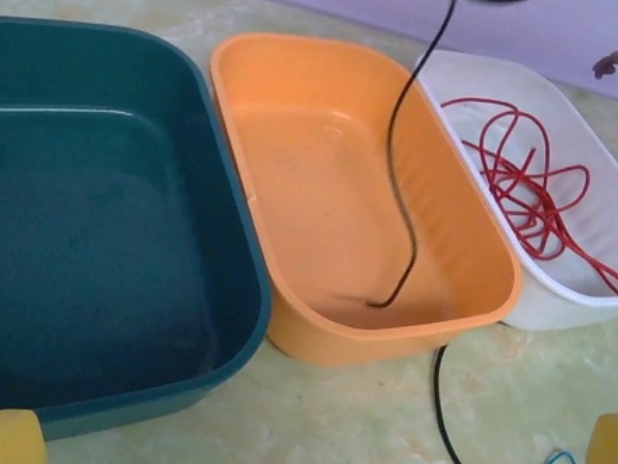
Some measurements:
Which direction, left or right, do you sweep the red coil near (537, 221) to get it farther from the gripper, as the camera sees it?
Right

If the camera rolled a full turn around its lens axis, which side of the image would the white bin near (614, 225) be on, right or left?
Right

